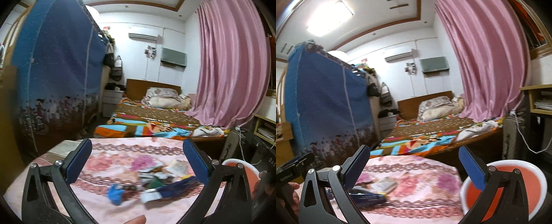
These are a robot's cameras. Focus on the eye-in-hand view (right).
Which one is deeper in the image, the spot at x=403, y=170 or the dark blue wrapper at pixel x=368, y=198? It would be the spot at x=403, y=170.
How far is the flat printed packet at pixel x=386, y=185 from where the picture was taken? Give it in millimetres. That's 241 mm.
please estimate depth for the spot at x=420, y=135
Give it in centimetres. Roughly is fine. 113 cm from the camera.
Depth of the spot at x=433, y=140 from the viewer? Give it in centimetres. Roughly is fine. Its depth is about 89 cm.
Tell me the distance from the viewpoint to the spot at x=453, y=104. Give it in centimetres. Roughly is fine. Somewhere near 211 cm.
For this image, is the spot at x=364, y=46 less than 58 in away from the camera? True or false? False
